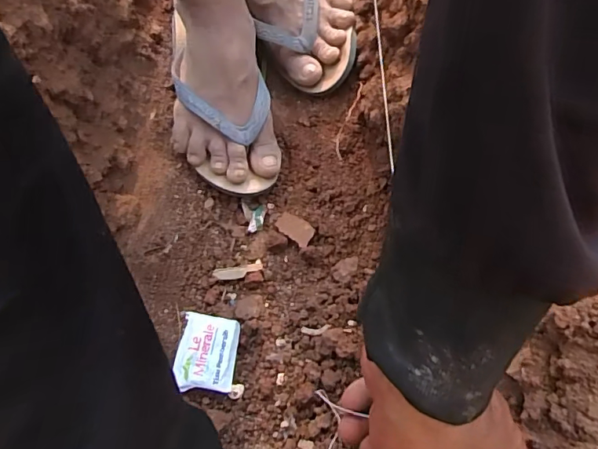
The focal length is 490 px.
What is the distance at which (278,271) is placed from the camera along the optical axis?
1.713ft

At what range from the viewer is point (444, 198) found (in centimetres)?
15.5

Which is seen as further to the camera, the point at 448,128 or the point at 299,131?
the point at 299,131

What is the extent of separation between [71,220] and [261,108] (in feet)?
1.327

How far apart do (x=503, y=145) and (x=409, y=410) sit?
123 millimetres

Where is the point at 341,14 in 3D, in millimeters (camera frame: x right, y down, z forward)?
(51, -251, 589)

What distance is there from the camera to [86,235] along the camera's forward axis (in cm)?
14.3

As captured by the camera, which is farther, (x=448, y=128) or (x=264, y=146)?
(x=264, y=146)

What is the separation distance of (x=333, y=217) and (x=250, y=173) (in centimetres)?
10.1

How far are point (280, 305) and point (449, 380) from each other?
32.9 centimetres

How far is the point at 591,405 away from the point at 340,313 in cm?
26.1

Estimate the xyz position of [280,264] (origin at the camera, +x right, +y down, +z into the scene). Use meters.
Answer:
(-0.020, 0.044, 0.525)

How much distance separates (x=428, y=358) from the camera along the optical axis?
19.3 cm

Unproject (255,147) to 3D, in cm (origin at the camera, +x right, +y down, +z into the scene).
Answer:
(-4.7, -8.3, 53.2)

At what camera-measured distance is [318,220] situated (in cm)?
52.7

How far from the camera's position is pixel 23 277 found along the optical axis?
13.1cm

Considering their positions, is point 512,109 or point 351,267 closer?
point 512,109

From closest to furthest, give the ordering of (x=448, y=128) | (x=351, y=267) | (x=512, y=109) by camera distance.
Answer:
(x=512, y=109) → (x=448, y=128) → (x=351, y=267)

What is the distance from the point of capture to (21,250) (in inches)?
5.16

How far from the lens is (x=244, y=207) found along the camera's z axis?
0.546m

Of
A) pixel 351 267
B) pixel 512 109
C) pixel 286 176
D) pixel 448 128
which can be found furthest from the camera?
pixel 286 176

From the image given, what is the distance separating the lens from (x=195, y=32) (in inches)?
20.33

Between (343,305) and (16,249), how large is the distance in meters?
0.386
